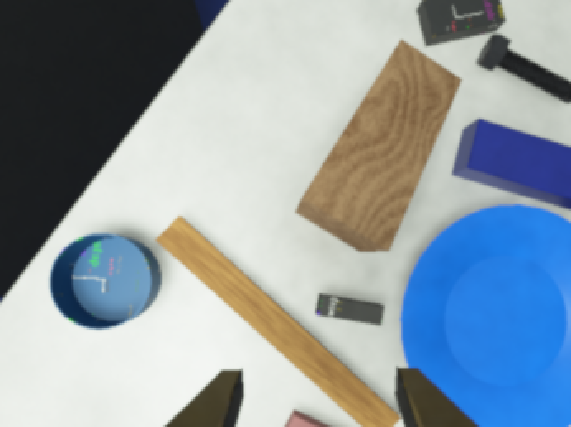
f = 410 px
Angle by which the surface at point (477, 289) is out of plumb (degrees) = 90
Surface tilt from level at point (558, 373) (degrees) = 22
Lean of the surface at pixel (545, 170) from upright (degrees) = 90
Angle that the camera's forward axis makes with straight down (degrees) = 6
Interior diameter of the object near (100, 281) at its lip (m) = 0.064
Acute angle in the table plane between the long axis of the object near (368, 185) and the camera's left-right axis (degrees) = 59
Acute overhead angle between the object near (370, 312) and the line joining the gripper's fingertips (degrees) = 11
